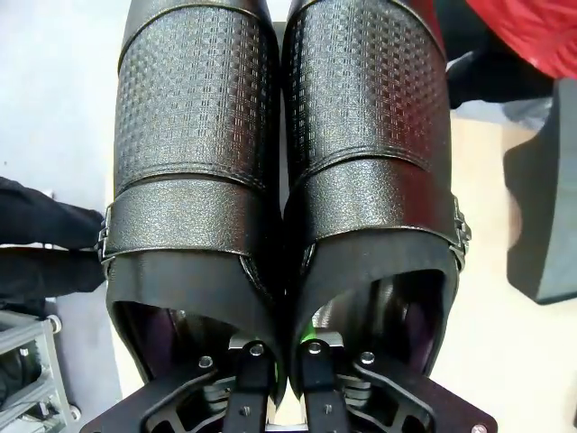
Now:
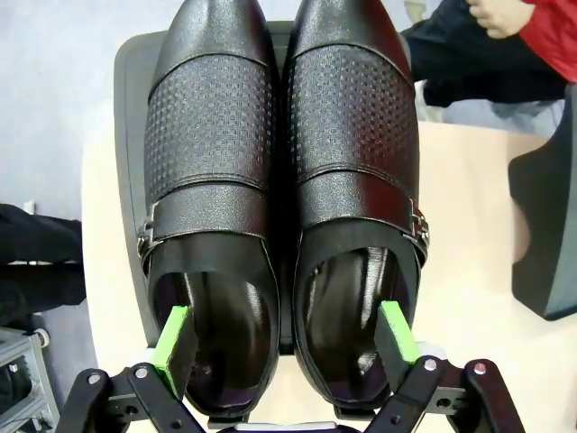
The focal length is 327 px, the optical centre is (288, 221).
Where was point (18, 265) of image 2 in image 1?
[35, 248]
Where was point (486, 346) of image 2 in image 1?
[481, 329]
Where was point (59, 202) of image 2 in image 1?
[77, 192]
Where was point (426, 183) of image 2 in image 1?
hidden
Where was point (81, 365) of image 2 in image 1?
[91, 352]
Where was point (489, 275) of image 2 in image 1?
[483, 260]
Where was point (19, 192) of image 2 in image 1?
[37, 181]
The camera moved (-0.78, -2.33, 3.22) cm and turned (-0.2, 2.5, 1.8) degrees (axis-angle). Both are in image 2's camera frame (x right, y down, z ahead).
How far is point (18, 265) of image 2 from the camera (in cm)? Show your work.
Same point in image 1: (35, 248)
Lens distortion: too large to triangulate
Estimated depth ≈ 81.5 cm
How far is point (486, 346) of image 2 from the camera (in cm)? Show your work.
Same point in image 1: (481, 329)
Lens distortion: too large to triangulate
Estimated depth ≈ 32.1 cm
